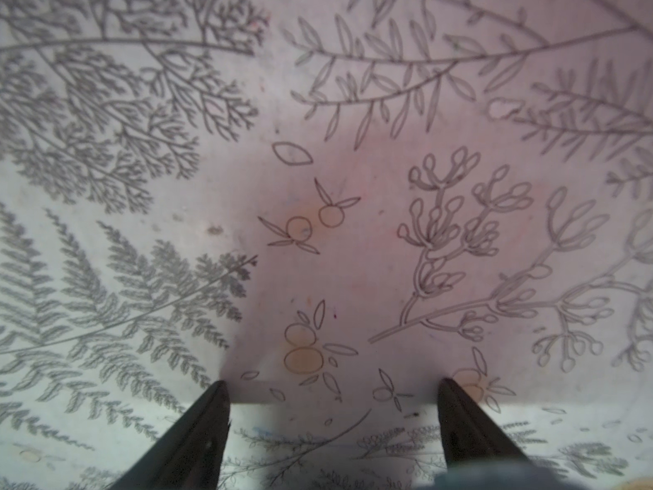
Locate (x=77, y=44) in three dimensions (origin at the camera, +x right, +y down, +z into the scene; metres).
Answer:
(-0.051, -0.038, 0.057)

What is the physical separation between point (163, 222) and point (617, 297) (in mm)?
126

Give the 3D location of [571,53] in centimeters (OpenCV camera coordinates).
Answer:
(4.9, -3.6, 5.3)

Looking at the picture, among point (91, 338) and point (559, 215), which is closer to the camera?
point (559, 215)

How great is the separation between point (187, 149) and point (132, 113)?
0.013m

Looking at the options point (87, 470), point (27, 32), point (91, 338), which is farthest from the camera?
point (87, 470)

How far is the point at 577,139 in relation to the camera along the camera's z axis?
0.060 metres

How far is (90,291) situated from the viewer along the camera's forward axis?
0.082 meters

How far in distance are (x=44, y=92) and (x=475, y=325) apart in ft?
0.391

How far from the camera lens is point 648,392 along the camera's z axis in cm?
9.3

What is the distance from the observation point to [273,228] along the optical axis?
0.071m

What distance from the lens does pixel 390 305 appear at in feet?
0.260

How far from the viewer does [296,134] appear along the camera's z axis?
62mm

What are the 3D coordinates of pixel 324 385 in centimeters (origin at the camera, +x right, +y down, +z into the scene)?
(-0.1, 4.3, 9.4)

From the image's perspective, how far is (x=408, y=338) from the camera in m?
0.084

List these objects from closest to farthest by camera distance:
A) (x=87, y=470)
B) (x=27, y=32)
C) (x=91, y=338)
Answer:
(x=27, y=32) → (x=91, y=338) → (x=87, y=470)

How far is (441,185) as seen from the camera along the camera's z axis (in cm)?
6.5

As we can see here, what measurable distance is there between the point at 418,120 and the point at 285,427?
0.341 feet

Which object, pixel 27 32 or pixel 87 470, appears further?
pixel 87 470

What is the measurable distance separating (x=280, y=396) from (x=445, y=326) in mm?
59

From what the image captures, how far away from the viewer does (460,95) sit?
57 mm

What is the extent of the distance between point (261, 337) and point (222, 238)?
3.1 centimetres

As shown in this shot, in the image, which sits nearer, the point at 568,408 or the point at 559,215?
the point at 559,215
